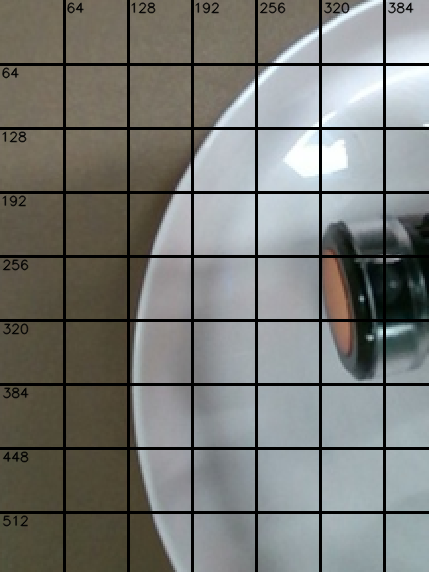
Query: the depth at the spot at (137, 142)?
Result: approx. 162 mm
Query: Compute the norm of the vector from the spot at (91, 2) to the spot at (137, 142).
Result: approx. 35 mm
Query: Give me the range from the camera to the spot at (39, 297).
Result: approx. 162 mm
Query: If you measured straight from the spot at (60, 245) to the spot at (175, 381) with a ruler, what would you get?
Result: approx. 42 mm
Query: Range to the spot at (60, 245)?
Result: approx. 162 mm
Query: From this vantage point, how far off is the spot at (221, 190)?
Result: approx. 153 mm
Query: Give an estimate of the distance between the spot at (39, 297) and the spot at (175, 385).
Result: approx. 38 mm
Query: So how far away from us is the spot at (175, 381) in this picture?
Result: approx. 153 mm
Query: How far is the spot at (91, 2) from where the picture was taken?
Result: approx. 160 mm
